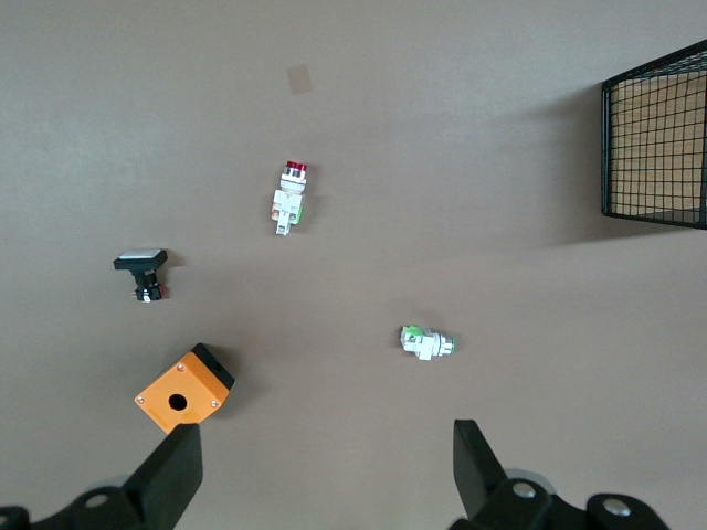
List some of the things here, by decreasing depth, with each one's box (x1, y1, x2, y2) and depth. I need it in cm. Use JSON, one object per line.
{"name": "white cylindrical connector", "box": [401, 326, 455, 360], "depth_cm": 51.0}
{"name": "orange block", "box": [135, 343, 234, 433], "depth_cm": 48.9}
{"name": "black wire basket", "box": [602, 40, 707, 229], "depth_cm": 48.3}

